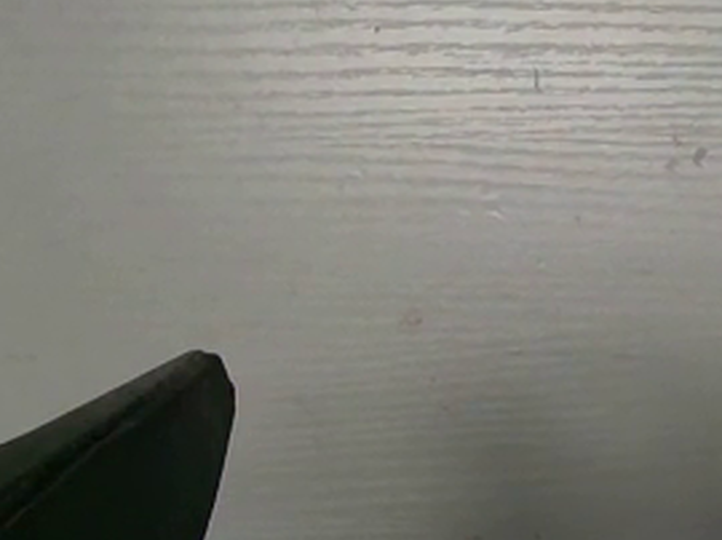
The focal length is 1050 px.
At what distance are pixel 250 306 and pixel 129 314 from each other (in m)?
0.029

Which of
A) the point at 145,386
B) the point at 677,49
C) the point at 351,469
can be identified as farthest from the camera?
the point at 351,469

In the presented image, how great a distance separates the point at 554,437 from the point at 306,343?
2.41 inches

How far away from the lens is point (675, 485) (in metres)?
0.231

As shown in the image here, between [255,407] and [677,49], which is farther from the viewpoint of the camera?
[255,407]

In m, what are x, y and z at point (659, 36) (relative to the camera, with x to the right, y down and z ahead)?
(0.066, -0.053, 0.227)

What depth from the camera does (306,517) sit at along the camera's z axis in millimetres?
251

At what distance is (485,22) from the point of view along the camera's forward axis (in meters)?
0.235

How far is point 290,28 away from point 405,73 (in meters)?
0.028

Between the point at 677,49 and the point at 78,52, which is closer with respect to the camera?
the point at 677,49

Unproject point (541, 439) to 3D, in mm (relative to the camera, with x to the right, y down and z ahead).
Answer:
(41, 39, 237)

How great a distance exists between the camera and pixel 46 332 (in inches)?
10.32

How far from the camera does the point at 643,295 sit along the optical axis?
230mm

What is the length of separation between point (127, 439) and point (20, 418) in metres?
0.154

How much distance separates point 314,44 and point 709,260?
103mm

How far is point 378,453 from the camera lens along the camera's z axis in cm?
24.6

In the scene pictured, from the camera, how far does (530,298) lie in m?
0.236

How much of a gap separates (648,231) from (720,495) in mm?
63

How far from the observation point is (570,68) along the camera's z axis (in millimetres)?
232

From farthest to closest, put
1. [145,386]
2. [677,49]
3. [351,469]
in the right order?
[351,469], [677,49], [145,386]

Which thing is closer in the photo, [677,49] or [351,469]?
[677,49]

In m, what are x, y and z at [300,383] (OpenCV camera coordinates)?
(-0.013, 0.026, 0.249)

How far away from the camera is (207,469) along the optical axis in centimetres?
14.8
